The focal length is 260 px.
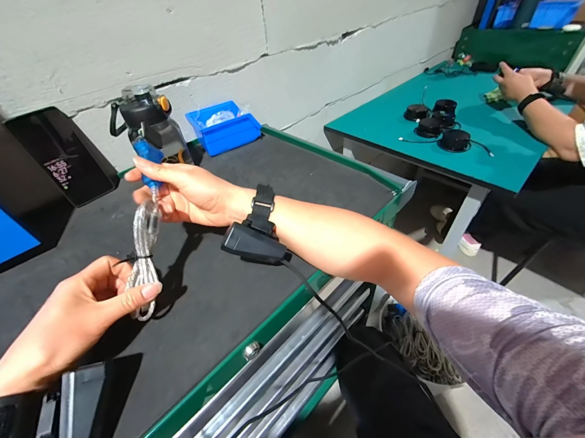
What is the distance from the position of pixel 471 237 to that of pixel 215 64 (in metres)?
1.395

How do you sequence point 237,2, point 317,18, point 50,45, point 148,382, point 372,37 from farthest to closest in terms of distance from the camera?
point 372,37 > point 317,18 > point 237,2 > point 50,45 > point 148,382

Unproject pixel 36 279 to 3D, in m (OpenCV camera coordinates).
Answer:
(-0.363, 0.086, 0.363)

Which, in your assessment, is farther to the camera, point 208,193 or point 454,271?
point 208,193

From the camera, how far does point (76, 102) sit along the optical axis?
445 millimetres

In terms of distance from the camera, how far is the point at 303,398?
68.1cm

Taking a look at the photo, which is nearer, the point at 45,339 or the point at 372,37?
the point at 45,339

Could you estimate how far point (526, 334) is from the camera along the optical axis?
7.63 inches

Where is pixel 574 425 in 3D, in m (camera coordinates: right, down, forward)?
(0.174, 0.128, 0.158)

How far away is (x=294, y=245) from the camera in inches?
12.61

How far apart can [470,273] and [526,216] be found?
94.3 centimetres

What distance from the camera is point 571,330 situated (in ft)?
0.601

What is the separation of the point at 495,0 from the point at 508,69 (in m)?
0.716

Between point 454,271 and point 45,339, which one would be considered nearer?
point 45,339

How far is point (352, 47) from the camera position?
0.873 metres

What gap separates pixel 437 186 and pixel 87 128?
1.634m

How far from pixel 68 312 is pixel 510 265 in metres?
1.739

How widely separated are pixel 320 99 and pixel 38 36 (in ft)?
2.290

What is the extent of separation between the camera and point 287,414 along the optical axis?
0.660m

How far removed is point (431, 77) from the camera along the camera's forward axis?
49.24 inches

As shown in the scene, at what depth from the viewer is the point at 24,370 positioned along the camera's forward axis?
19.7 centimetres

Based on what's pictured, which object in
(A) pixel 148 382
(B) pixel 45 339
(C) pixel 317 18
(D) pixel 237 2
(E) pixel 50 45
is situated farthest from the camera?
(C) pixel 317 18

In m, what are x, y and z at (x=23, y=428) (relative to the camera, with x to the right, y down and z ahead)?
(-0.196, 0.152, 0.186)
